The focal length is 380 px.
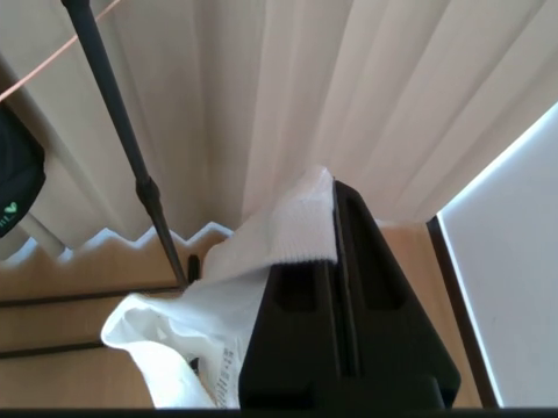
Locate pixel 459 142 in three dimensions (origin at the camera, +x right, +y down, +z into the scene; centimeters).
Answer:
(53.6, -19.8, 109.9)

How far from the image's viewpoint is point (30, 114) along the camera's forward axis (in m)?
0.805

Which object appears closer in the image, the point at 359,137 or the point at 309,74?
the point at 309,74

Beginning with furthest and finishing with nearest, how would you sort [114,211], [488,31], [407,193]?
[407,193]
[114,211]
[488,31]

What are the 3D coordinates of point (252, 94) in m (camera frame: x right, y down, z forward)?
(-0.056, -0.248, 0.829)

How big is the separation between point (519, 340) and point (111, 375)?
1.303 metres

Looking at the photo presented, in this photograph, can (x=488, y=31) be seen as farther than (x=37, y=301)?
No

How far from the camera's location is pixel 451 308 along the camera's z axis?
148.2 centimetres

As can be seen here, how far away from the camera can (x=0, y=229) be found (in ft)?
2.428

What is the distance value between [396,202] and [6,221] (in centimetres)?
120.1

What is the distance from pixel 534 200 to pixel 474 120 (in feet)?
1.018

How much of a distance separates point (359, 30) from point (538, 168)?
0.715 m

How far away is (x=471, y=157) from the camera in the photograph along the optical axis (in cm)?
118.2

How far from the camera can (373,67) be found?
0.802m

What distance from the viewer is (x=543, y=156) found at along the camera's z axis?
1.025 m

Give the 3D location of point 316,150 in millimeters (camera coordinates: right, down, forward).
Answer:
(106, -163, 1058)

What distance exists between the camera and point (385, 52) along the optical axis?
2.518 ft

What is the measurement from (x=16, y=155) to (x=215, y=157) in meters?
0.500

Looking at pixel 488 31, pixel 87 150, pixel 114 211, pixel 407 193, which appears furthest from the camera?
pixel 407 193

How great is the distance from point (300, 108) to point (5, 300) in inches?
46.44

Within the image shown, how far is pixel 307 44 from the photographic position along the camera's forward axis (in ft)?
2.433

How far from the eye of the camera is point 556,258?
3.304 ft
